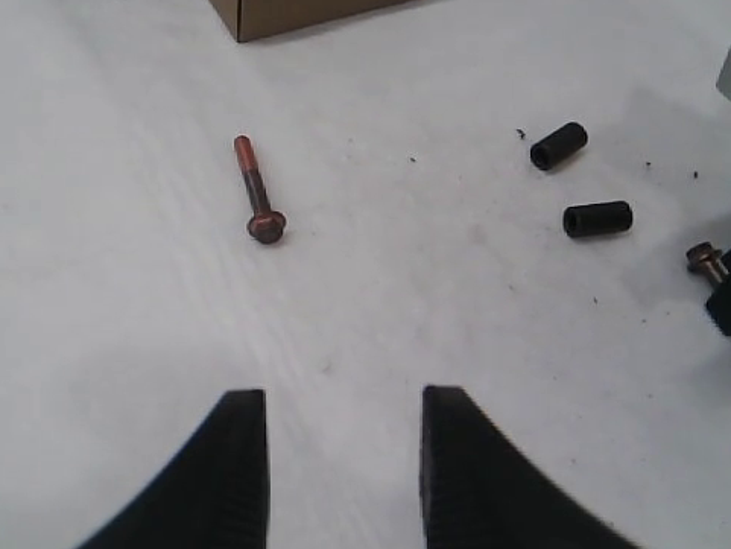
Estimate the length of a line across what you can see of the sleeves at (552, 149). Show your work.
True size ≈ 3.9 cm
Endpoints: (532, 164), (584, 128)
Size in pixels = sqrt((584 - 532)^2 + (164 - 128)^2) = 63 px
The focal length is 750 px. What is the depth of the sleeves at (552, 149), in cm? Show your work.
Distance = focal length * true size / size in pixels = 750 * 3.9 / 63 = 46.4 cm
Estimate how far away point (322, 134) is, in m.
0.44
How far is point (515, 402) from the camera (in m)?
0.36
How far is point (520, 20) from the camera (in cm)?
53.8
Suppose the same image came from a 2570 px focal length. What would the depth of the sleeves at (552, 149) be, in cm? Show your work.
Distance = focal length * true size / size in pixels = 2570 * 3.9 / 63 = 159.1 cm
